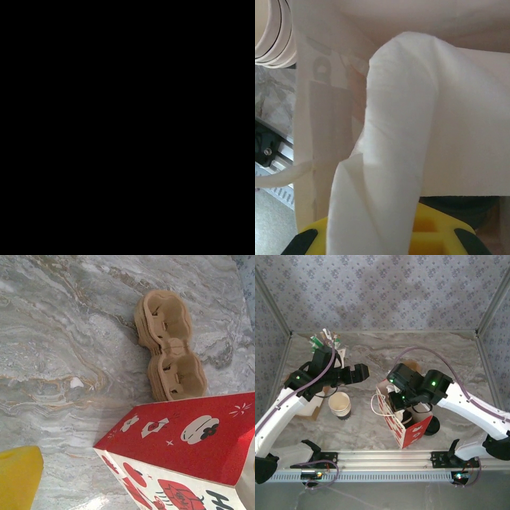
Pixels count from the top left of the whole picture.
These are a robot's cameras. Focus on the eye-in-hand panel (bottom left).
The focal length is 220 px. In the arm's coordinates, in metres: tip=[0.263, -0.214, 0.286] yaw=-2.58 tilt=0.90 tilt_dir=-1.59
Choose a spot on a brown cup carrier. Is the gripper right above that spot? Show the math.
Brown cup carrier: at (168, 344)
Spot straight below the gripper: (40, 442)
Error right in the image ~ 0.176 m
Error up in the image ~ 0.165 m
Image right, in the arm's axes = (cos(yaw), sin(yaw)) = (cos(-2.58), sin(-2.58)) = (-0.846, -0.533)
Image up, in the arm's axes = (-sin(yaw), cos(yaw)) = (0.533, -0.846)
Move = error right * image right + error up * image up = 0.176 * (-0.846, -0.533) + 0.165 * (0.533, -0.846) = (-0.061, -0.233) m
Goal = tip + move = (0.263, -0.214) + (-0.061, -0.233) = (0.202, -0.447) m
Distance to move = sqrt((-0.061)**2 + (-0.233)**2) = 0.241 m
Lined up (within 0.02 m)? 0.241 >= 0.02, so no
